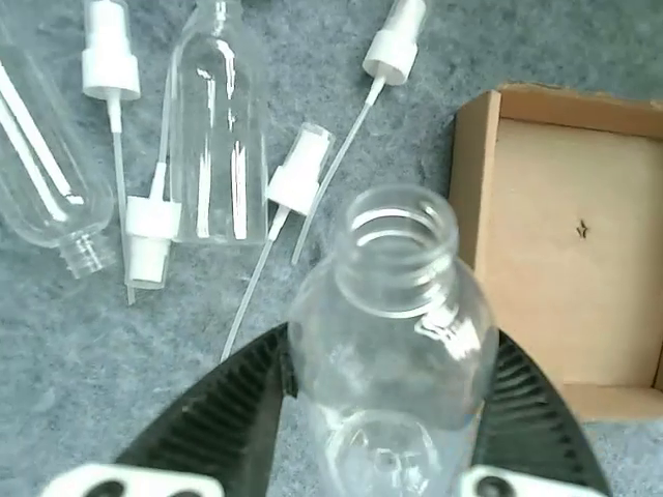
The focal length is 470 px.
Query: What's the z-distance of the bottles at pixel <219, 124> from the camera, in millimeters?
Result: roughly 231 millimeters
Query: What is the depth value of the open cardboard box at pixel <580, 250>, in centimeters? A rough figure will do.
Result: roughly 27 centimeters
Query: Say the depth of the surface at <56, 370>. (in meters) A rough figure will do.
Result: roughly 0.22 meters
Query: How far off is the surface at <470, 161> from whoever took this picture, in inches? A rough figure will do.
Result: roughly 9 inches
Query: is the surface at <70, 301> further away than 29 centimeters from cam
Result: no
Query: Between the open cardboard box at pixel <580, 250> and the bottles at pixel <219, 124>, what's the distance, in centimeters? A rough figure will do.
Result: roughly 21 centimeters
